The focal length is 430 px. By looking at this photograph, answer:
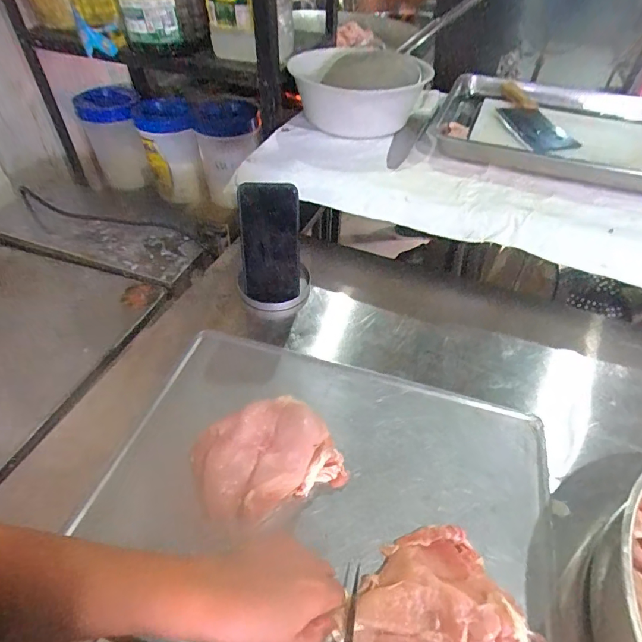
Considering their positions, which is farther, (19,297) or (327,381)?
(19,297)

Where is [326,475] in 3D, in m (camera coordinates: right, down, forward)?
(0.005, 0.164, 0.457)

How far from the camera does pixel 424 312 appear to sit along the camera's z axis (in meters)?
0.739

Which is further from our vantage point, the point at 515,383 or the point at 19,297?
the point at 19,297

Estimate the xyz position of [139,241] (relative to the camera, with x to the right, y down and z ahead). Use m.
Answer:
(-0.337, -0.148, 0.806)

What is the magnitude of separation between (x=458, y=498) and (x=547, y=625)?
0.121 metres

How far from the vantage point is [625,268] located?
1.952ft

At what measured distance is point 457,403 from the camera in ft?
1.750

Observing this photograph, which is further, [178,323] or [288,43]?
[288,43]

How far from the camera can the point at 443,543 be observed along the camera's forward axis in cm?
40.1

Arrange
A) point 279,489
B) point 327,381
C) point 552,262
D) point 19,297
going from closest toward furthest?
point 279,489, point 327,381, point 552,262, point 19,297

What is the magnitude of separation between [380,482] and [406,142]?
0.615 meters

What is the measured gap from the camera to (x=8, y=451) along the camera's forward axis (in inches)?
19.83

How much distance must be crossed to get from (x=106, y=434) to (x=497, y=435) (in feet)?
1.488

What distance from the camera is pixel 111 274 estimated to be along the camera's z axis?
747mm

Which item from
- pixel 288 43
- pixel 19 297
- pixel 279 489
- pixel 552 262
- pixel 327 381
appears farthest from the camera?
pixel 288 43

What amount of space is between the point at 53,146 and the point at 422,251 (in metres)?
0.999

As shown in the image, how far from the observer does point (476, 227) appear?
632 millimetres

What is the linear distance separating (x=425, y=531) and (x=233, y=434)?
214 millimetres

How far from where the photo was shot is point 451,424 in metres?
0.511

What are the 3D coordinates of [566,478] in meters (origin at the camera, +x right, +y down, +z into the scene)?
(0.267, 0.171, 0.470)

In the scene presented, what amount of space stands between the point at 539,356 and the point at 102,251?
0.739 metres

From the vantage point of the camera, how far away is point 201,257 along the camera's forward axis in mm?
769
